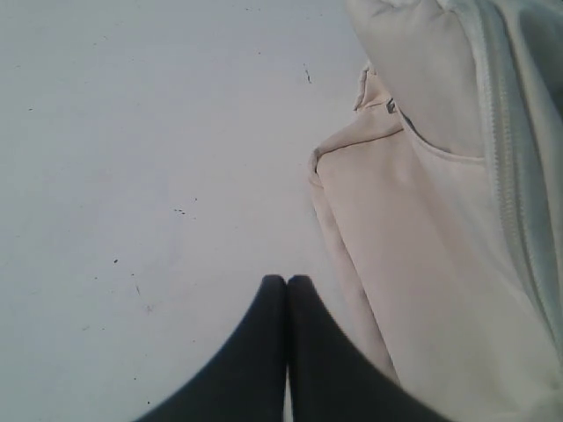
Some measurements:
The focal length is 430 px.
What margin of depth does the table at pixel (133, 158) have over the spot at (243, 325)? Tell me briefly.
The gap is 27.4 cm.
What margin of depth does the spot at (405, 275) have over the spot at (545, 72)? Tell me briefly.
The gap is 11.1 cm.
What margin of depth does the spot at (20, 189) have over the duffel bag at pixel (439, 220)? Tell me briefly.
The gap is 6.2 cm.
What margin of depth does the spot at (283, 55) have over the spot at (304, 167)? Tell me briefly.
The gap is 14.2 cm.
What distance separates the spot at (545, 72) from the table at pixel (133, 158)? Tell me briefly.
They're about 30.3 cm apart.
